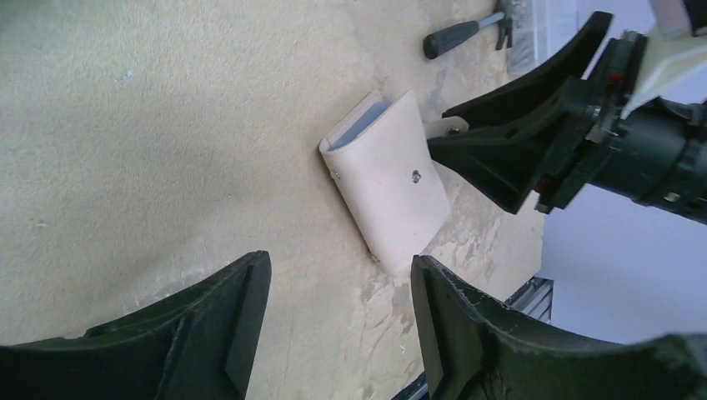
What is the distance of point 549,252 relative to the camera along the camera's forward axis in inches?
25.16

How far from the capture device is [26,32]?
11.7cm

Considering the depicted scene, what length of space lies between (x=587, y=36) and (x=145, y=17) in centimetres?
21.8

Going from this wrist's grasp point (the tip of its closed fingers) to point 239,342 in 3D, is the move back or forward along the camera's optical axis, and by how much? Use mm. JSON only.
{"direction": "back", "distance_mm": 38}

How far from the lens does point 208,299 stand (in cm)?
9.1

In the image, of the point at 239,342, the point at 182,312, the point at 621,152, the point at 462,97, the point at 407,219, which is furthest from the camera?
the point at 462,97

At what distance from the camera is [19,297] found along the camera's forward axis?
4.77 inches

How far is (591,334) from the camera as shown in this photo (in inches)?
24.11

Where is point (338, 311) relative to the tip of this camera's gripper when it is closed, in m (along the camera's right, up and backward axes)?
(-0.006, -0.049, -0.092)

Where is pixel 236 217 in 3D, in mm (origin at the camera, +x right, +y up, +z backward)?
(-60, -8, -179)

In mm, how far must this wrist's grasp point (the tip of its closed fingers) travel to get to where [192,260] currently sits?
70

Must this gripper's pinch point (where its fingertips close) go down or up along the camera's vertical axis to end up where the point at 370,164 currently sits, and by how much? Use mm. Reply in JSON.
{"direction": "up", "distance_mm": 46}

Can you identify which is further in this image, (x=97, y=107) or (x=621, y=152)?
(x=621, y=152)

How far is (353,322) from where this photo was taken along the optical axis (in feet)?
0.830

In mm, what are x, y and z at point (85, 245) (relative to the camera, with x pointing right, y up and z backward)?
(-102, -16, -133)

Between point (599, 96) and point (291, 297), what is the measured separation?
0.190 metres

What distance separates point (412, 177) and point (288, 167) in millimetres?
88

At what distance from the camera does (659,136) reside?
0.598 ft

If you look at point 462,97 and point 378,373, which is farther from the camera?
point 462,97

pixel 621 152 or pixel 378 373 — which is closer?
pixel 621 152

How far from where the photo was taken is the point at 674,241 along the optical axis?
1.699ft

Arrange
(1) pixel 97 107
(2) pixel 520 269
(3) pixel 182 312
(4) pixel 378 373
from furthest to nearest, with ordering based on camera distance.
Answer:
(2) pixel 520 269 > (4) pixel 378 373 > (1) pixel 97 107 > (3) pixel 182 312

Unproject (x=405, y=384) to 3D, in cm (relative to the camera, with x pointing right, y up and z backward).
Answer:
(4.2, -16.0, -31.4)

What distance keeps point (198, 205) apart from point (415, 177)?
0.141 metres

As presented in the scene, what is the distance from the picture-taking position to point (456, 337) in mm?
86

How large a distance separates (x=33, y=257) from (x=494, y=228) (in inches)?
16.35

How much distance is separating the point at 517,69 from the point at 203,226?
0.393 m
